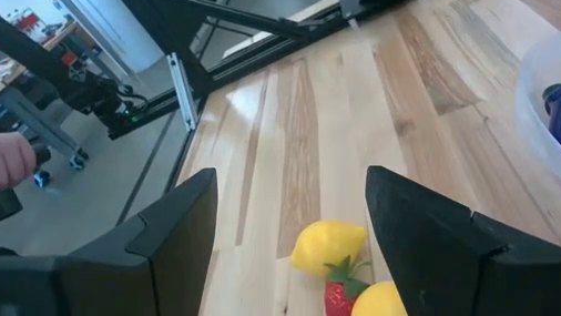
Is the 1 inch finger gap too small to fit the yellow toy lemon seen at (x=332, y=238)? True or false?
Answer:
True
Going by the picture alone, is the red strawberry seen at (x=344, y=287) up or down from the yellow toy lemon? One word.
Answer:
Down
